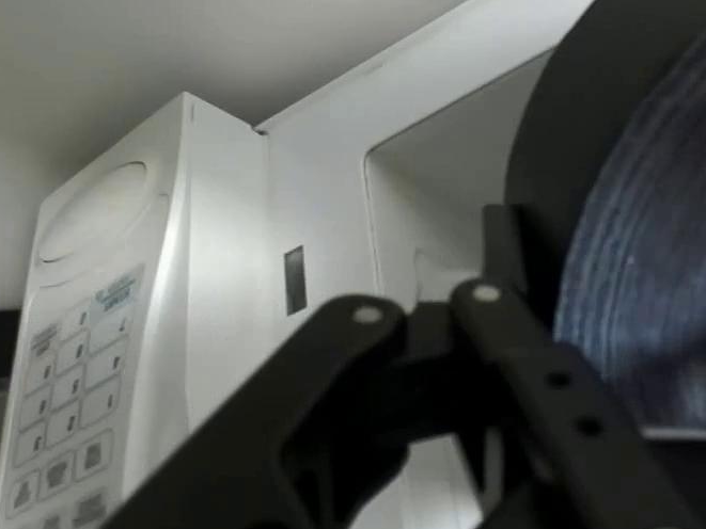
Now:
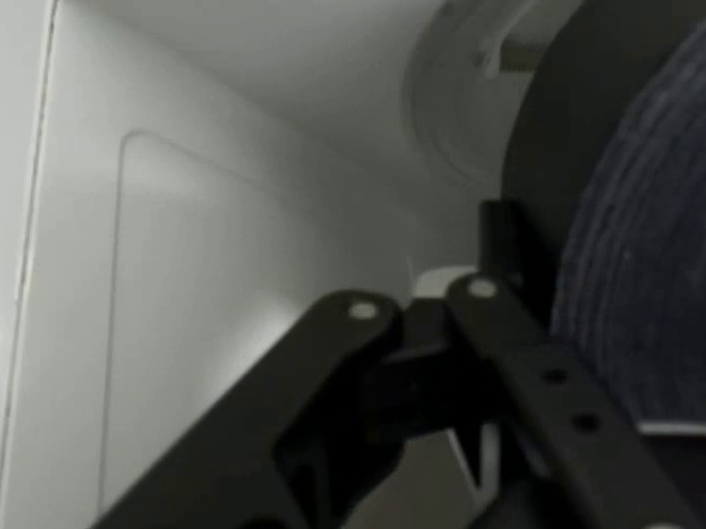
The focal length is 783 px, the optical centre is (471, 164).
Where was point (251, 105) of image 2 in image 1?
[474, 229]
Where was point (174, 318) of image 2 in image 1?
hidden
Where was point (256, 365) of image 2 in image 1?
on the gripper
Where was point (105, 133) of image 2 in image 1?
[402, 252]
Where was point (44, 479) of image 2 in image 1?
[423, 492]
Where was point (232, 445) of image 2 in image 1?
on the gripper
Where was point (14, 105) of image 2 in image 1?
[346, 238]
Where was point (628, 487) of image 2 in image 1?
on the gripper
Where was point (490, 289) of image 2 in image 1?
on the gripper
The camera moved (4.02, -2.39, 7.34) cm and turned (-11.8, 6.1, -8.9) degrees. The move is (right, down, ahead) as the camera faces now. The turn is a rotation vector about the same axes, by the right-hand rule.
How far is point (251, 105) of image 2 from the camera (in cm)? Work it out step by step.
Same point in image 1: (474, 229)
Lens distortion: small
Corrected for the turn = (474, 229) rotated by (11.8, -6.1, 8.9) degrees = (393, 61)
Shift in x = 393 - 251 = 142 px
Pixels from centre = 393 - 471 = -78 px
Depth = (focal length × move right - pixels from centre × move ahead) / shift = (783 × 4.02 - (-78) × 7.34) / 142 = (3147.66 - (-572.52)) / 142 = 3720.18 / 142 = 26.2 cm
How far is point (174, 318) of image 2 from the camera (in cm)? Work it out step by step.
Same point in image 1: hidden, so can't triangulate
Estimated depth ≈ 20.9 cm
